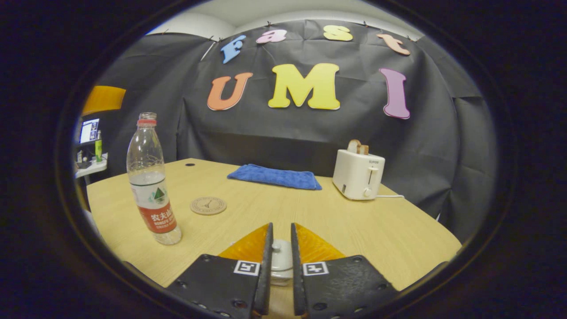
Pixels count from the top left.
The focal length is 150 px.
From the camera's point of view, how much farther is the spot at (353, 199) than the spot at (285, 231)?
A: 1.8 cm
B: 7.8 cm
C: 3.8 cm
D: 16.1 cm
D
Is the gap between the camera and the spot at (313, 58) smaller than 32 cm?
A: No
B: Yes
A
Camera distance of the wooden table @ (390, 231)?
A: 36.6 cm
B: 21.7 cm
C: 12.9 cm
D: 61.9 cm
B
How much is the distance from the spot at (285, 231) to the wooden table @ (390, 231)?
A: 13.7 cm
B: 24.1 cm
B
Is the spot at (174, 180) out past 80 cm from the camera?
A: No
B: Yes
A
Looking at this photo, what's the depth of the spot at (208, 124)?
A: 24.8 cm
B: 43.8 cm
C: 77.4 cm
C
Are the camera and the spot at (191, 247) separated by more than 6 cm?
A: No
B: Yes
B
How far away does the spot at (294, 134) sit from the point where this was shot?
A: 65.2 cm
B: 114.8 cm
A
